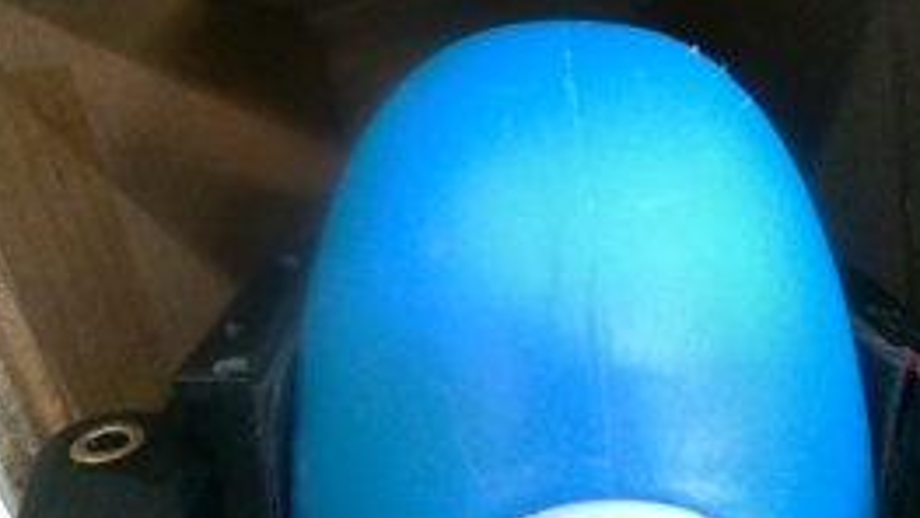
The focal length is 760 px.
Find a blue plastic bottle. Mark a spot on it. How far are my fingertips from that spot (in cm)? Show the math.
Where the fingertips would meet: pixel (544, 290), depth ≈ 11.2 cm
Blue plastic bottle: pixel (582, 334), depth ≈ 6.7 cm
Ahead = object depth − fingertip depth = 6.7 − 11.2 = -4.5 cm
Right of the fingertips ≈ -0.1 cm
Down from the fingertips ≈ 0.1 cm
Distance = √(ahead² + right² + down²) = √((-4.5)² + (-0.1)² + 0.1²) = 4.5 cm
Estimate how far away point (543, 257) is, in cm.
6.9
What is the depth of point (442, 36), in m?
0.222
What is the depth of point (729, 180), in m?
0.074
